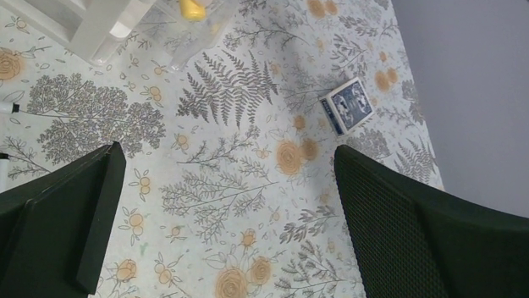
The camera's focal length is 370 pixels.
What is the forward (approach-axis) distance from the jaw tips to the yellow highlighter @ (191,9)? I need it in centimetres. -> Approximately 19.6 cm
